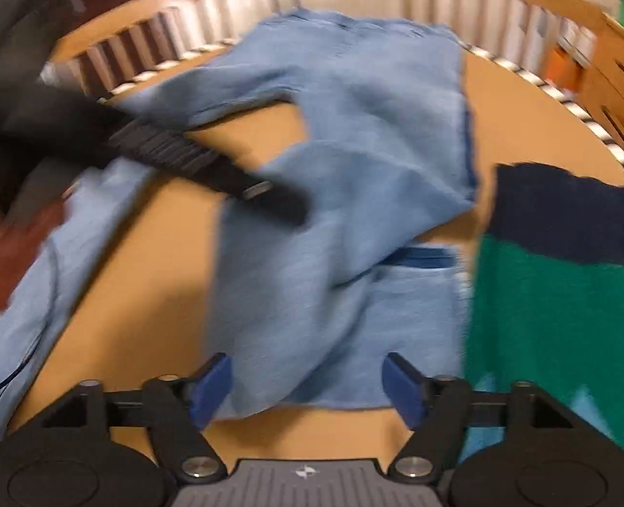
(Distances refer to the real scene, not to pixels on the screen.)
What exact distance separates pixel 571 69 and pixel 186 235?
3.989ft

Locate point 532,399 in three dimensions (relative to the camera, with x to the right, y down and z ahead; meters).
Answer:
(0.056, 0.036, 0.073)

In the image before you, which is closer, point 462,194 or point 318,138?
point 462,194

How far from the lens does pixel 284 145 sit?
323mm

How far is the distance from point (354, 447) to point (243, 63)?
42.6 cm

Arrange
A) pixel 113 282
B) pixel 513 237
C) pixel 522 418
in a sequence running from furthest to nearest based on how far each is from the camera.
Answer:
1. pixel 113 282
2. pixel 513 237
3. pixel 522 418

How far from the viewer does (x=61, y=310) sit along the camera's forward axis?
9.52 inches

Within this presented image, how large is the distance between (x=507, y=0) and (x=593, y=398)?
4.258 ft

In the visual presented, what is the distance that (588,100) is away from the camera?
2.488 ft

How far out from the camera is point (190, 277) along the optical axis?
0.252m

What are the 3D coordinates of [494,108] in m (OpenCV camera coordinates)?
(0.206, -0.167, 0.345)

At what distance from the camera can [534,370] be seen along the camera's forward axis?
157 millimetres

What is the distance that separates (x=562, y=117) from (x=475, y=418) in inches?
16.59

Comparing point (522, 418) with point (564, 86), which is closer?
point (522, 418)

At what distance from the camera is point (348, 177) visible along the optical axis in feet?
0.696

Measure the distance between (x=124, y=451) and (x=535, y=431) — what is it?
8.2 centimetres

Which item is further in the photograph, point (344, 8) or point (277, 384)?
point (344, 8)

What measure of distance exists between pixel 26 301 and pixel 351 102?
0.356m

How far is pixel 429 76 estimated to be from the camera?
0.338 meters

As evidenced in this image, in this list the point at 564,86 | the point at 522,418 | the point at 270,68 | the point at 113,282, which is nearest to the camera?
the point at 522,418

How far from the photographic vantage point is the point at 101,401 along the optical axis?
68 mm

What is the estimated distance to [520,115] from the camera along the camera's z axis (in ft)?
1.104

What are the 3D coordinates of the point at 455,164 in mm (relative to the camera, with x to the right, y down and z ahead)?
(115, -73, 267)
